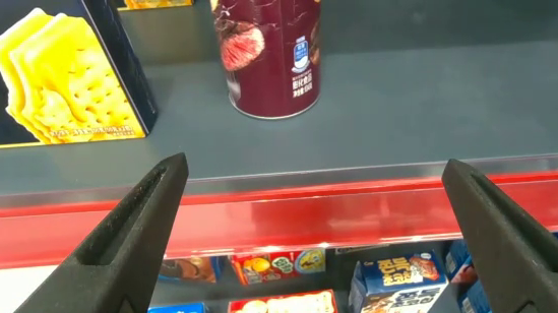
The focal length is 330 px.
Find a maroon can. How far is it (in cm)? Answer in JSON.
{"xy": [266, 28], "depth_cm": 18.6}
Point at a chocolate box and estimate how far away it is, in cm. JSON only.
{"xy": [55, 80], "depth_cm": 19.3}
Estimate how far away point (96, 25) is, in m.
0.175
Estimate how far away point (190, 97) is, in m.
0.252
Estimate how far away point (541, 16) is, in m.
0.301
